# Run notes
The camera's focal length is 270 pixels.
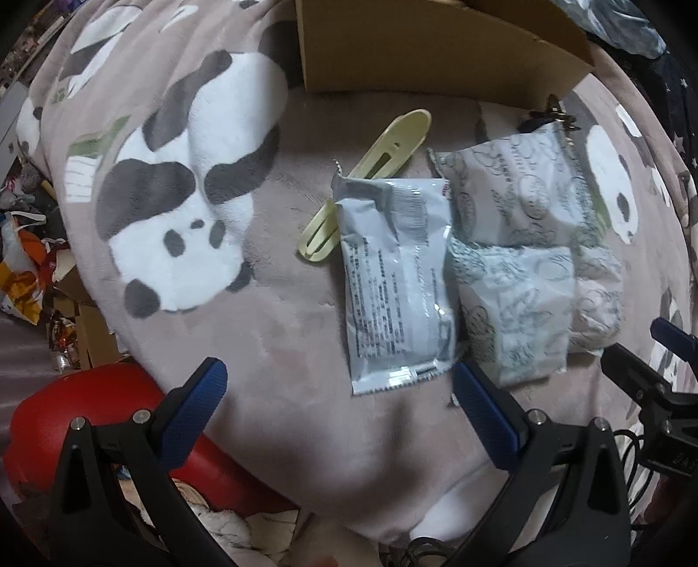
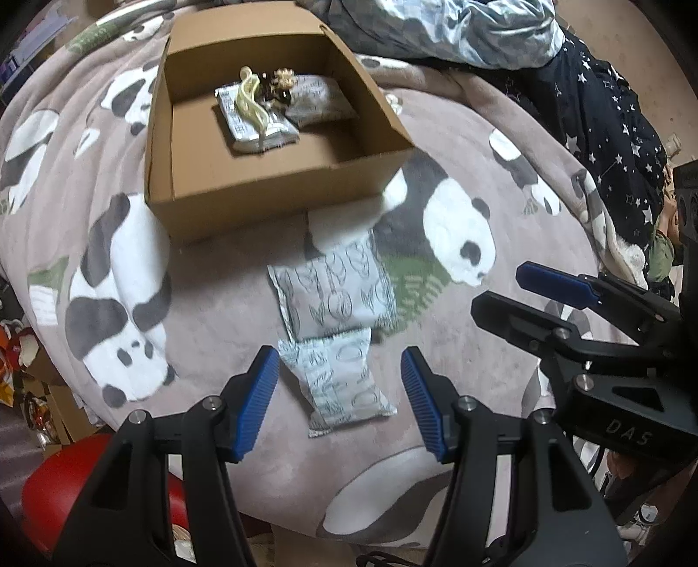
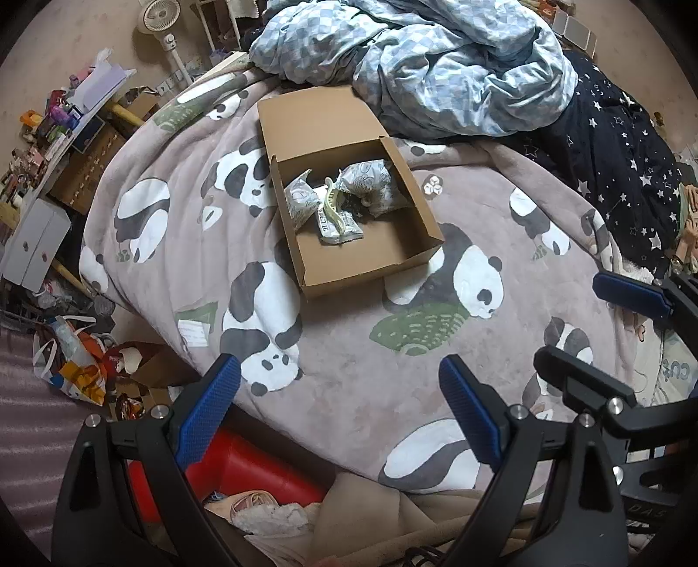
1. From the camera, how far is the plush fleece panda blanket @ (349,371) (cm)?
45.1 cm.
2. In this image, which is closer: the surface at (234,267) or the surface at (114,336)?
The surface at (234,267) is closest.
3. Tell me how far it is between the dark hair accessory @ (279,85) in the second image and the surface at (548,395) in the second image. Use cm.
Approximately 54.9 cm.
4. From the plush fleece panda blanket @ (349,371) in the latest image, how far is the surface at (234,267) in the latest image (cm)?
Around 29.2 cm, point to point.
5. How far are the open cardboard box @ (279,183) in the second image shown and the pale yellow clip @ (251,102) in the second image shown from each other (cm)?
About 13.7 cm apart.
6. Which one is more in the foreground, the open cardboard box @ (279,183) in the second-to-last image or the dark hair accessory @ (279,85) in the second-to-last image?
The open cardboard box is closer to the camera.
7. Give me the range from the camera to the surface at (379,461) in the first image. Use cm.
Around 15.2 cm.
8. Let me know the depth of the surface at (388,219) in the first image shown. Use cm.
Close to 14.5 cm.
